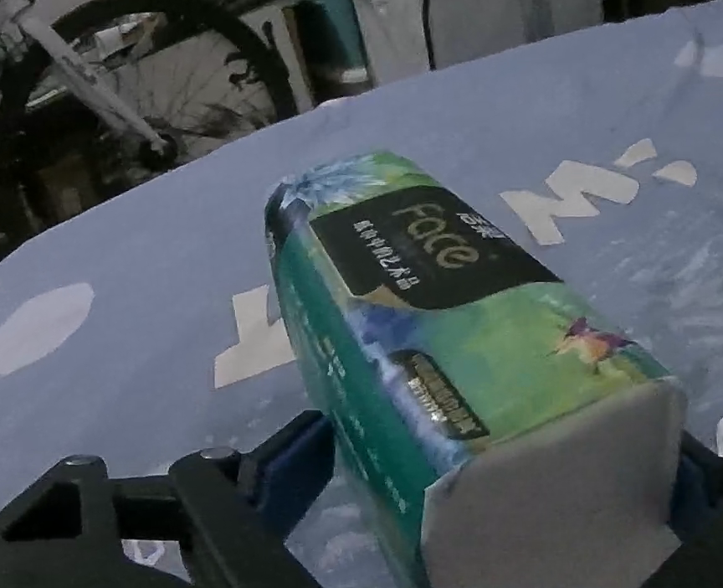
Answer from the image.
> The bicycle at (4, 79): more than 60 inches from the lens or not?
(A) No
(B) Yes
A
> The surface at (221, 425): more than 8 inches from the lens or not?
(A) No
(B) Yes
B
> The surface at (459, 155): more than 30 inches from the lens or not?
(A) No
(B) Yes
A
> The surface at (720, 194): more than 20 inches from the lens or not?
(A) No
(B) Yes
A
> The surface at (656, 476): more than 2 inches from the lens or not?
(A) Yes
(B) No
A
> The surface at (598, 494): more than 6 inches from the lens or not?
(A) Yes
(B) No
B
